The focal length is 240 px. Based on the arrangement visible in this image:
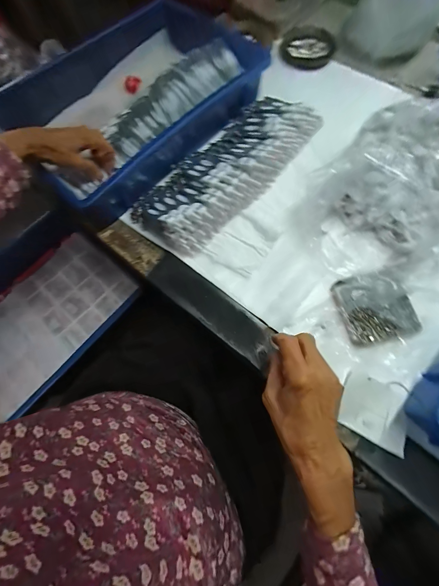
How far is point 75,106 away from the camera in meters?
0.49

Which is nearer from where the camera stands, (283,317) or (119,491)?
(119,491)

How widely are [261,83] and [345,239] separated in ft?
1.06

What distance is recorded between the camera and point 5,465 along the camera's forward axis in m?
0.20

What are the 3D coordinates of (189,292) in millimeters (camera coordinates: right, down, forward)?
(-42, 0, 340)

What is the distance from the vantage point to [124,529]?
0.20 meters

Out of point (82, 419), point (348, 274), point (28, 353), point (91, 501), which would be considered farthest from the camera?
point (28, 353)

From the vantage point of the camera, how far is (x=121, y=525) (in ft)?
0.66

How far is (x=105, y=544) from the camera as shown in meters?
0.18

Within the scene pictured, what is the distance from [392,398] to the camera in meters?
0.31

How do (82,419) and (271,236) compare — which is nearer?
(82,419)

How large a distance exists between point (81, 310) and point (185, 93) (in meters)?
0.48

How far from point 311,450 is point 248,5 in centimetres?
86.8

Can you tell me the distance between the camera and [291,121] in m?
0.38

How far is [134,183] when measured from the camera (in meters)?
0.40

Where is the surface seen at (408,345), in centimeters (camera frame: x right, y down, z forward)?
(26.0, 7.3, 32.7)

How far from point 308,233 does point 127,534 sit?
402mm

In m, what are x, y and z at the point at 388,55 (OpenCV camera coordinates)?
(0.388, -0.544, 0.544)

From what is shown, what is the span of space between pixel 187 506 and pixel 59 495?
0.11 meters

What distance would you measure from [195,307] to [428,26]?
77.1 cm

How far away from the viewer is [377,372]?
0.32 meters

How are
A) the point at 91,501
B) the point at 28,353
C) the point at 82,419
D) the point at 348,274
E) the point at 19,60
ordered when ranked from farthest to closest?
1. the point at 19,60
2. the point at 28,353
3. the point at 348,274
4. the point at 82,419
5. the point at 91,501

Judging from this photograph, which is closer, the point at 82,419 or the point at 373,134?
the point at 82,419
